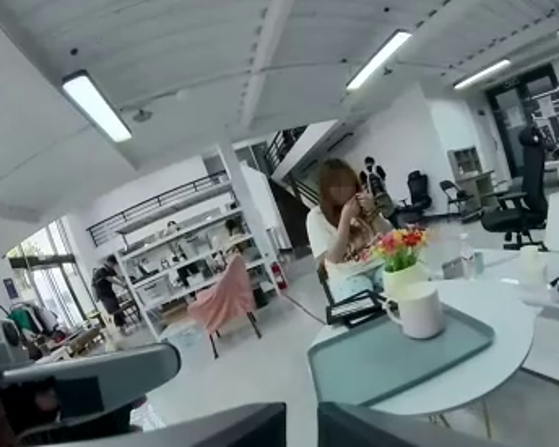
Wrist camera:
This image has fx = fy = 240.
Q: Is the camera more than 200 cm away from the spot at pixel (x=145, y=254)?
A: Yes.
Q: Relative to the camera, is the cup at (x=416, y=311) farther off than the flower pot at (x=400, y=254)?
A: No.
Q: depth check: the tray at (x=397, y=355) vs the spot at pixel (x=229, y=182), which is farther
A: The spot at pixel (x=229, y=182), by depth.
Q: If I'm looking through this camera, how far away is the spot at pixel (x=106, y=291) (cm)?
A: Somewhere near 396.6 cm.
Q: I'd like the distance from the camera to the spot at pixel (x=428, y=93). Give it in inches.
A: That's 164.6 in.
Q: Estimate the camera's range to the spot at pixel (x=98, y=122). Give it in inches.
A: Its depth is about 80.3 in.
